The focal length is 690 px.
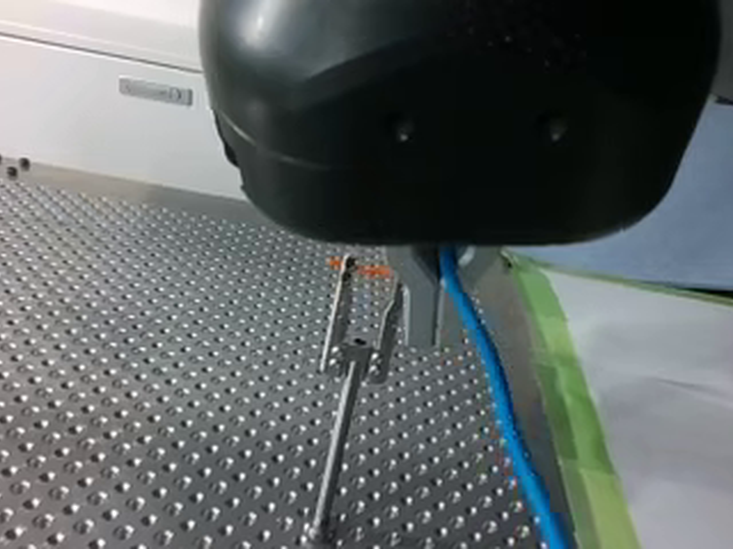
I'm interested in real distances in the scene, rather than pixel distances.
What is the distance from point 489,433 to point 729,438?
22.5cm

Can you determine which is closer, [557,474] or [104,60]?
[557,474]

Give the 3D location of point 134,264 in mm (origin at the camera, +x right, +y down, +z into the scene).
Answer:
(-201, -9, 611)

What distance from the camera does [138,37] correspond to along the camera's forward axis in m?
1.227

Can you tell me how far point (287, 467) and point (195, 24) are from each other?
1.165m

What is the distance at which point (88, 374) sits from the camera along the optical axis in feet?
1.525

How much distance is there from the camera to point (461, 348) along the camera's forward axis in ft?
1.923

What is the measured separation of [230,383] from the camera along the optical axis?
48.4 cm

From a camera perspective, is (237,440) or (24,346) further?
(24,346)

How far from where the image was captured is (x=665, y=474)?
1.611ft

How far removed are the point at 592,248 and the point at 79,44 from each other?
87.4 centimetres

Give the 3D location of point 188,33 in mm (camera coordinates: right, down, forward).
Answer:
(-332, -453, 1334)

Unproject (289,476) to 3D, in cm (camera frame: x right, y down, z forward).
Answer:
(-4.6, 12.3, 41.9)

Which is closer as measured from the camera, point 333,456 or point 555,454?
point 333,456

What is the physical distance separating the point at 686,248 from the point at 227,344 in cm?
63.1

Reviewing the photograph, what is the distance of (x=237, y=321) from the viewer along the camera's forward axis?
1.835 ft

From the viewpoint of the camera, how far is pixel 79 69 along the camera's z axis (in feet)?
3.850

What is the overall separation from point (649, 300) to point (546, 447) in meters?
0.349

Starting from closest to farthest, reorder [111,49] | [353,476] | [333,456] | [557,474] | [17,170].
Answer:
[333,456] < [353,476] < [557,474] < [17,170] < [111,49]

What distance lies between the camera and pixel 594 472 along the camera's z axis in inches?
18.58

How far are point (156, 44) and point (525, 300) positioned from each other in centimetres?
83.7

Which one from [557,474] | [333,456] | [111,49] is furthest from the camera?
[111,49]

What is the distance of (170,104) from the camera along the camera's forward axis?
3.921 feet
